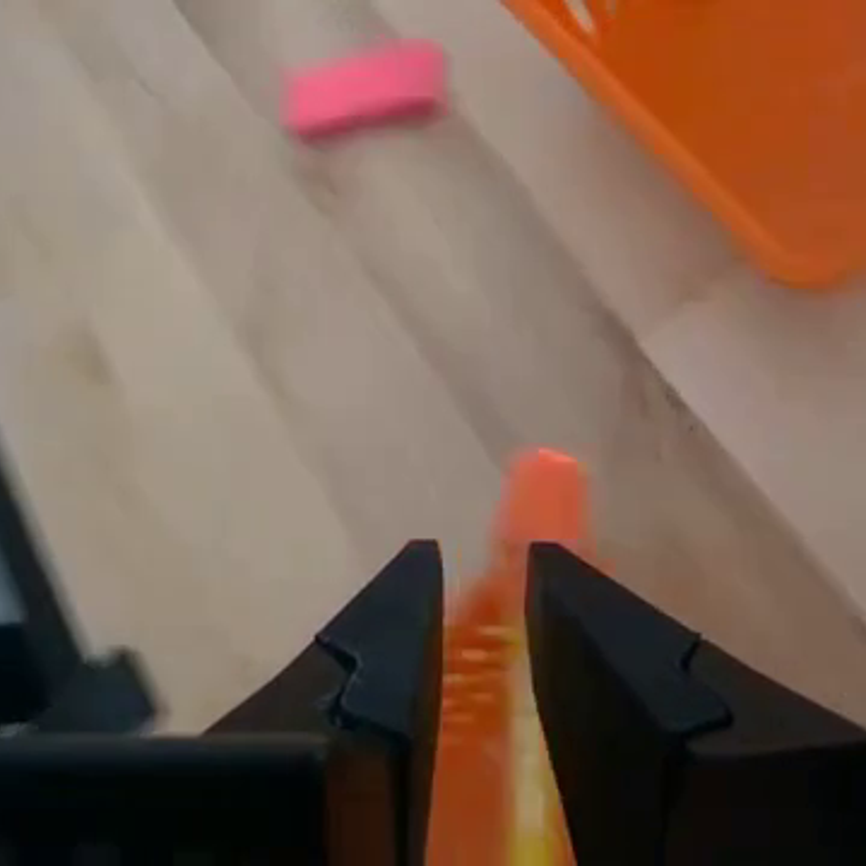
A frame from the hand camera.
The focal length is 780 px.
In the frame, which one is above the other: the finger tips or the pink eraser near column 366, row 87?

The pink eraser near column 366, row 87.

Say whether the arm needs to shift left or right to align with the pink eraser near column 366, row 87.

Left.

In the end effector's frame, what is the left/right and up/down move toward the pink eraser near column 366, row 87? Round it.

Left: 0.03 m, up: 0.07 m.

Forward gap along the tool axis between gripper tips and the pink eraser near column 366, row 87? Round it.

0.16 m.

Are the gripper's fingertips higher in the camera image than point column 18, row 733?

Yes.

